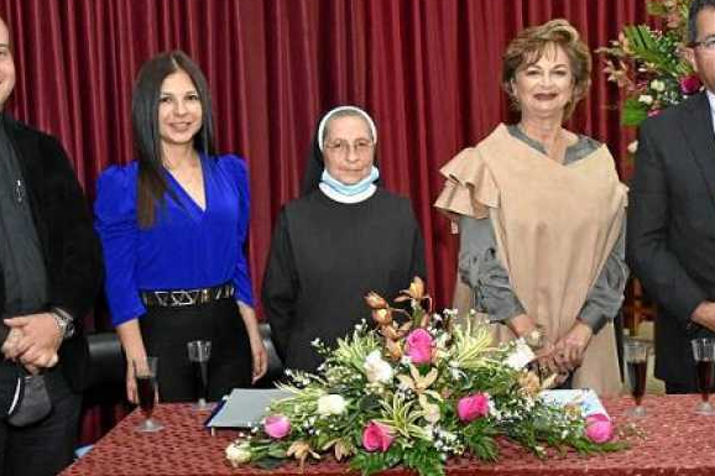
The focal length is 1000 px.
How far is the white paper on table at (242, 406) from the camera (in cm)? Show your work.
Opposite edges: (205, 426), (289, 393)
Actual size ≈ 20.7 cm
Size in the image = √((289 − 205)² + (426 − 393)²) = 90 px
Depth = focal length × actual size ÷ size in the image = 1000 × 20.7 ÷ 90 = 230.0 cm
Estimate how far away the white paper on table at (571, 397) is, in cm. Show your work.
Opposite edges: (545, 401), (602, 401)
Actual size ≈ 12.7 cm
Size in the image = 602 − 545 = 57 px
Depth = focal length × actual size ÷ size in the image = 1000 × 12.7 ÷ 57 = 222.8 cm
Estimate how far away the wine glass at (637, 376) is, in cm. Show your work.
Opposite edges: (637, 338), (637, 416)
Actual size ≈ 17.2 cm
Size in the image = 416 − 338 = 78 px
Depth = focal length × actual size ÷ size in the image = 1000 × 17.2 ÷ 78 = 220.5 cm
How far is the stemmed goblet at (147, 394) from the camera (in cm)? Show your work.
Opposite edges: (147, 357), (152, 432)
Actual size ≈ 16.7 cm
Size in the image = √((152 − 147)² + (432 − 357)²) = 75 px
Depth = focal length × actual size ÷ size in the image = 1000 × 16.7 ÷ 75 = 222.7 cm
